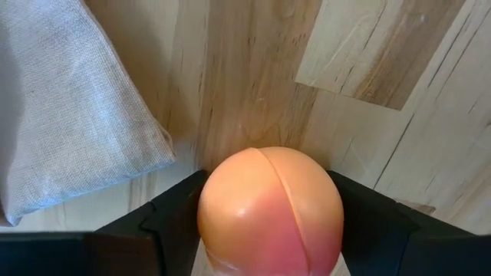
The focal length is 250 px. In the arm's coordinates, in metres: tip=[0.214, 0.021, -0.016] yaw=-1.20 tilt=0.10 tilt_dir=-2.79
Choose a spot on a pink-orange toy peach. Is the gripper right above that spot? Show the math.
Pink-orange toy peach: pixel (270, 211)
Going straight down, the gripper lands at: (270, 184)
Gap right in the picture ≈ -0.003 m
Gap up in the picture ≈ 0.014 m (measured in the arm's xy plane; from this camera angle, the point appears below the landing spot)
Picture right, in the arm's axes = (cos(yaw), sin(yaw)) = (cos(-1.20), sin(-1.20)) = (0.362, -0.932)
Picture up, in the arm's axes = (-sin(yaw), cos(yaw)) = (0.932, 0.362)
Move = gap right * picture right + gap up * picture up = -0.003 * (0.362, -0.932) + 0.014 * (0.932, 0.362) = (0.012, 0.008) m
Target = tip + move = (0.214, 0.021) + (0.012, 0.008) = (0.226, 0.029) m
Distance to move = sqrt(0.012^2 + 0.008^2) = 0.014 m
Lined up (within 0.02 m)? 0.014 < 0.02, so yes
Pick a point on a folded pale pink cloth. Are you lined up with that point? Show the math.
Folded pale pink cloth: pixel (69, 107)
Going straight down, the gripper lands at: (270, 184)
Gap right in the picture ≈ -0.074 m
Gap up in the picture ≈ 0.038 m
Picture right, in the arm's axes = (cos(yaw), sin(yaw)) = (cos(-1.20), sin(-1.20)) = (0.362, -0.932)
Picture up, in the arm's axes = (-sin(yaw), cos(yaw)) = (0.932, 0.362)
Move = gap right * picture right + gap up * picture up = -0.074 * (0.362, -0.932) + 0.038 * (0.932, 0.362) = (0.009, 0.083) m
Target = tip + move = (0.214, 0.021) + (0.009, 0.083) = (0.223, 0.104) m
Distance to move = sqrt(0.009^2 + 0.083^2) = 0.083 m
Lined up (within 0.02 m)? 0.083 >= 0.02, so no
